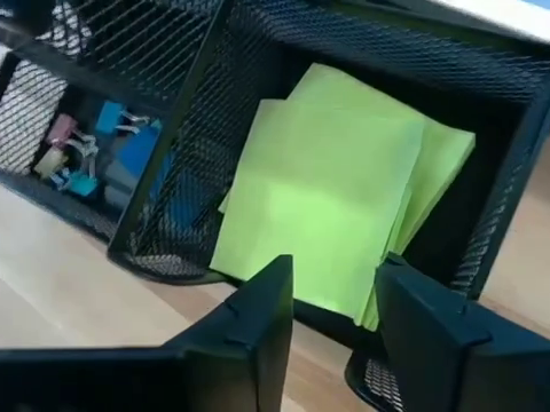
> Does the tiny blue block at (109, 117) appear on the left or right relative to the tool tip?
left
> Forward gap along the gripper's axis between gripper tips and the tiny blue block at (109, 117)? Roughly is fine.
9 cm
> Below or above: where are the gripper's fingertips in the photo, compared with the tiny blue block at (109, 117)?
below
